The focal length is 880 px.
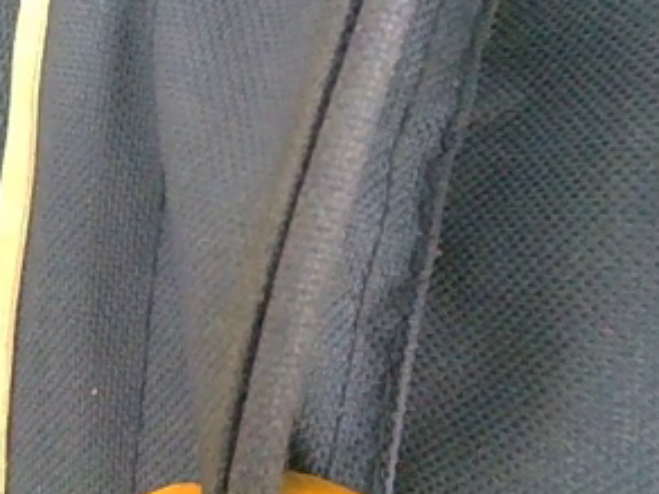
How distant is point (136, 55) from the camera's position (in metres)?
0.118

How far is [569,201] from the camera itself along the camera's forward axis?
0.314 ft

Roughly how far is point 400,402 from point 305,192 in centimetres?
3.2

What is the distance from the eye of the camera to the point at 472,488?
0.094 meters

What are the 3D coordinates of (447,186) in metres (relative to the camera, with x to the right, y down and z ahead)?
(0.013, -0.007, 0.100)

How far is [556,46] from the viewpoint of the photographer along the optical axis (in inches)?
3.94

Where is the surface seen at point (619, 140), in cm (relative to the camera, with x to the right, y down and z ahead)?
(3.0, -1.1, 9.5)

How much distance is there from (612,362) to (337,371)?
0.027 m

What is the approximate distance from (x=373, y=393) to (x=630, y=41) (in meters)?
0.046

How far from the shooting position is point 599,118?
0.316 feet

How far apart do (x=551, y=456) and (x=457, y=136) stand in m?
0.034

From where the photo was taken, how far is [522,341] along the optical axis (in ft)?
0.311

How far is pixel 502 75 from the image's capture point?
10.2 centimetres

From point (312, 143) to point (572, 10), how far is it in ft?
0.136

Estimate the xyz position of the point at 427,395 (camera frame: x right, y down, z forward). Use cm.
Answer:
(1.0, 1.6, 9.9)

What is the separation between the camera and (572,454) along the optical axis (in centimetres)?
9.0

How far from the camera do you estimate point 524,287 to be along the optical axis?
0.096 metres

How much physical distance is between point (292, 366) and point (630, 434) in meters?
0.035
